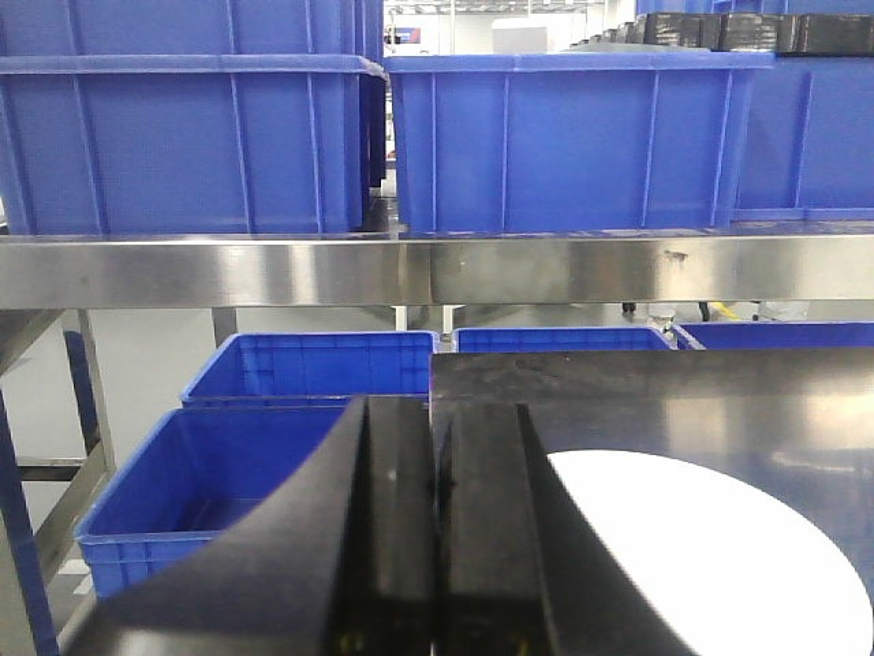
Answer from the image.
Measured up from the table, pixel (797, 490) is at 0.0 centimetres.
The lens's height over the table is 23.5 centimetres.
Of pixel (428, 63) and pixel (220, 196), pixel (220, 196) is lower.
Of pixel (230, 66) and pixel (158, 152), pixel (158, 152) is lower.
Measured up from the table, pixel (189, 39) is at 27.2 centimetres.
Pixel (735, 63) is 24.3 centimetres above the table.
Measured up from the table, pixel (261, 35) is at 27.4 centimetres.
